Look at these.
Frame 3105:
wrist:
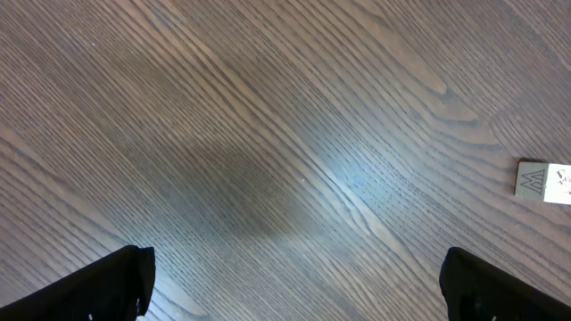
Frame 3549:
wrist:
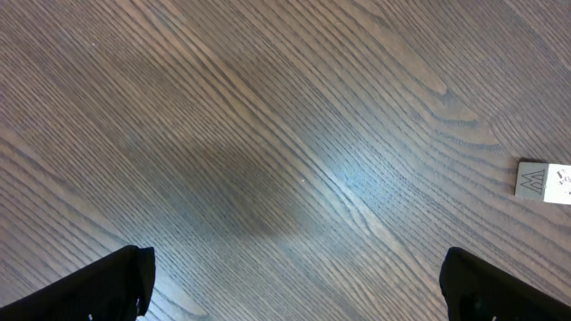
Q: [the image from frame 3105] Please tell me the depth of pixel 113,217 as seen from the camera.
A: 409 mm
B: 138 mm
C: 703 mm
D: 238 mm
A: D: 238 mm
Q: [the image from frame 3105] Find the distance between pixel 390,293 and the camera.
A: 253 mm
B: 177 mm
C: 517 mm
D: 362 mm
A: A: 253 mm
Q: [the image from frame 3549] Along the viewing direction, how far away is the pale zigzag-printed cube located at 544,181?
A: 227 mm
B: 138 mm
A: A: 227 mm
